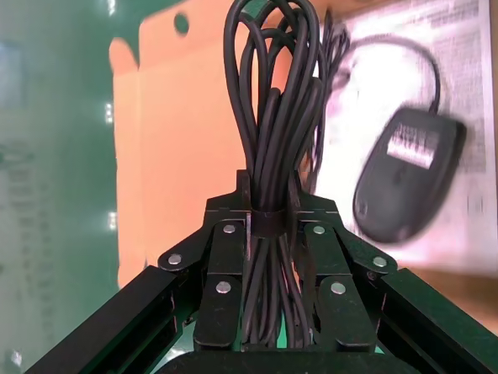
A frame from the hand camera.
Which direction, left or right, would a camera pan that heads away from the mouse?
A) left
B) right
A
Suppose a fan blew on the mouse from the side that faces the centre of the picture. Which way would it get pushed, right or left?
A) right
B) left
A
